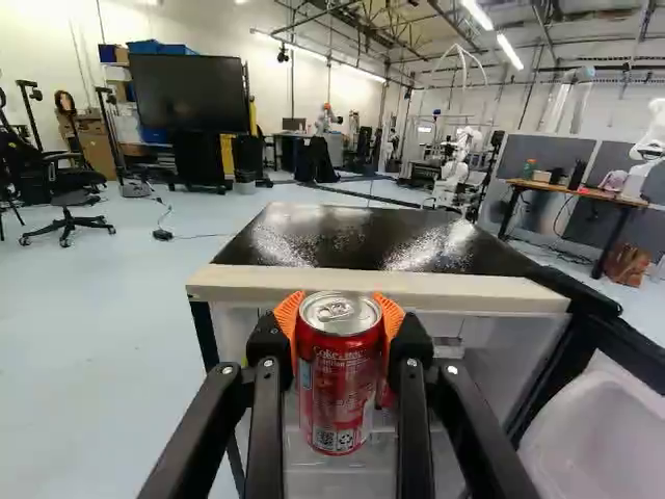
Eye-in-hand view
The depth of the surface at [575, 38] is 525 cm.
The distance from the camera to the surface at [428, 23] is 573 cm.
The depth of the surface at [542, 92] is 581 cm.
